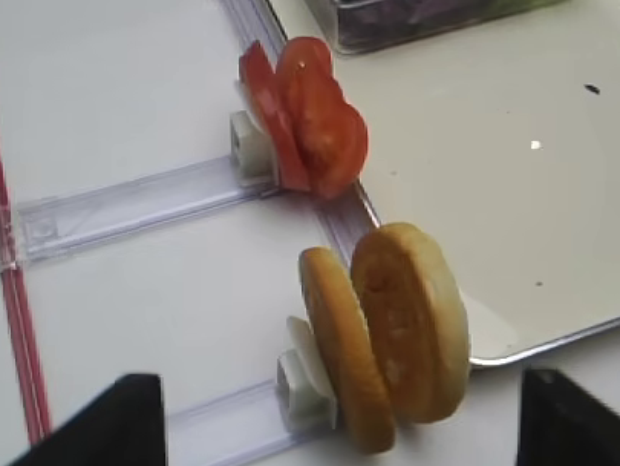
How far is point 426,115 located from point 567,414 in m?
0.375

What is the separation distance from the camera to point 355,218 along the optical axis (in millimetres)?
415

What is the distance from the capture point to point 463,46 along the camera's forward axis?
19.37 inches

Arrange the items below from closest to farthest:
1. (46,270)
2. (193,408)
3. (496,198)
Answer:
1. (193,408)
2. (46,270)
3. (496,198)

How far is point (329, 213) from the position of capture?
1.371ft

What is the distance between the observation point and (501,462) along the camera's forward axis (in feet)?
1.126

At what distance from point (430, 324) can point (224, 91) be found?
0.235 m

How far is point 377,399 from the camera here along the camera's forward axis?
0.278m

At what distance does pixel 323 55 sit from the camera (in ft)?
1.326

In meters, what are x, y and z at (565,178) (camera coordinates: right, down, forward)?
(0.149, -0.032, 0.433)

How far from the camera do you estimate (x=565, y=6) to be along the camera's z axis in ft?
1.686

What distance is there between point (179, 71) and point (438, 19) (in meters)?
0.170

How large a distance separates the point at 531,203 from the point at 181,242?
197 mm

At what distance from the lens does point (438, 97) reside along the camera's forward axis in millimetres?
467

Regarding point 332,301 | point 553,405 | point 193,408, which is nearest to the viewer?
point 553,405

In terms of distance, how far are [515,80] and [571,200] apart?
9.5cm

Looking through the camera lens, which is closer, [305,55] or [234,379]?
[234,379]

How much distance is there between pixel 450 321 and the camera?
292 mm

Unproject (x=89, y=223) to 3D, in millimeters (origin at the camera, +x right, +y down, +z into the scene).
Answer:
(-119, -5, 413)

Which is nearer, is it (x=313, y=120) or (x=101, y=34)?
(x=313, y=120)

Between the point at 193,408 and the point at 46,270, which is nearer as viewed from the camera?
the point at 193,408

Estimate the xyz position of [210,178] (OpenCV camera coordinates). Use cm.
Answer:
(-5.7, -3.1, 43.1)

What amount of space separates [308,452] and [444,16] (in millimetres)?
295
